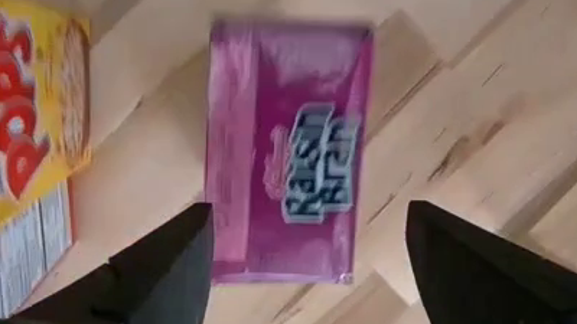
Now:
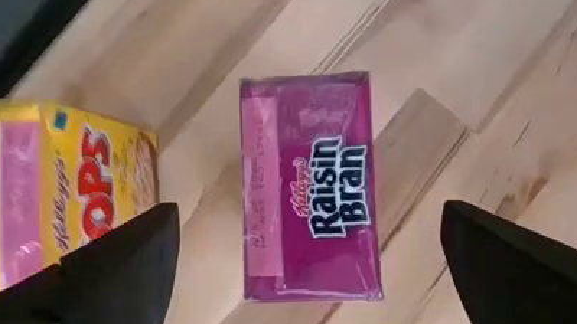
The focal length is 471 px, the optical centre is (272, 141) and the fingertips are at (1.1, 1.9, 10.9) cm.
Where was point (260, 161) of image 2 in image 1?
[232, 128]
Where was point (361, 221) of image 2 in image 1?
[342, 203]
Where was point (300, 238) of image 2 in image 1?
[271, 223]
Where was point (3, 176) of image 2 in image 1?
out of view
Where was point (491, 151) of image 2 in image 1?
[458, 89]
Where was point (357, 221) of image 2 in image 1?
[337, 203]
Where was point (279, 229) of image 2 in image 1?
[247, 210]
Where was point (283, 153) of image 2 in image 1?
[260, 120]
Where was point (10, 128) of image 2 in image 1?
out of view
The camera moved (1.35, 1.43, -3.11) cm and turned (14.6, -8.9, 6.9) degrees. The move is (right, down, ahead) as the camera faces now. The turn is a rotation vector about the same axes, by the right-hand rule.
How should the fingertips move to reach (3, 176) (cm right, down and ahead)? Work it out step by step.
Match in image 1: out of view, so can't triangulate
Depth by eye ≈ 14.8 cm
Right of the camera = (x - centre x) · depth / focal length = (3 - 272) · 14.8 / 471 = -8.5 cm
Down from the camera = (y - centre y) · depth / focal length = (176 - 141) · 14.8 / 471 = 1.1 cm
Offset = (right, down, depth) - fingertips = (-8.5, 1.1, 14.8) - (1.1, 1.9, 10.9) = (-9.6, -0.8, 3.9) cm
If I closed now, would that point be between the fingertips? no
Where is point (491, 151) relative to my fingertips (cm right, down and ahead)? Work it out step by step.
Match in image 1: (458, 89)
Lens distortion: small
Without the rotation = (458, 89) rotated by (-14.6, 8.9, -6.9) degrees = (548, 182)
Parallax in x = 548 - 491 = 57 px
Pixels from centre = 548 - 272 = 276 px
Depth = (focal length · move right - pixels from centre · move ahead) / parallax = (471 · 1.35 - 276 · (-3.11)) / 57 = (635.85 - (-858.36)) / 57 = 1494.21 / 57 = 26.2 cm
Right of the camera = (x - centre x) · depth / focal length = (491 - 272) · 26.2 / 471 = 12.2 cm
Down from the camera = (y - centre y) · depth / focal length = (151 - 141) · 26.2 / 471 = 0.6 cm
Offset = (right, down, depth) - fingertips = (12.2, 0.6, 26.2) - (1.1, 1.9, 10.9) = (11.1, -1.3, 15.3) cm
If I closed now, would that point be between the fingertips? no
